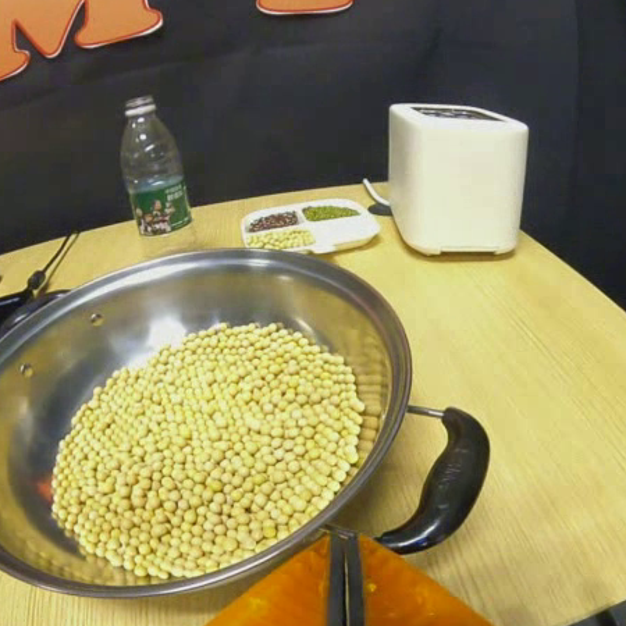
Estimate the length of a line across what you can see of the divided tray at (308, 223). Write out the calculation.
Real size ≈ 15.9 cm
Edge pixels: (243, 235), (375, 221)
Size in the image = √((375 - 243)² + (235 - 221)²) = 133 px
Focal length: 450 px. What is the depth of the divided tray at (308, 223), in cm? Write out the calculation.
Depth = focal length × real size / size in the image = 450 × 15.9 / 133 = 53.8 cm
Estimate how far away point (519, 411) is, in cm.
26.9
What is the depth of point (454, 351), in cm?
32.6
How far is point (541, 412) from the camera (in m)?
0.266
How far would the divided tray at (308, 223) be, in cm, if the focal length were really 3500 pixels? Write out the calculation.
Depth = focal length × real size / size in the image = 3500 × 15.9 / 133 = 418.4 cm
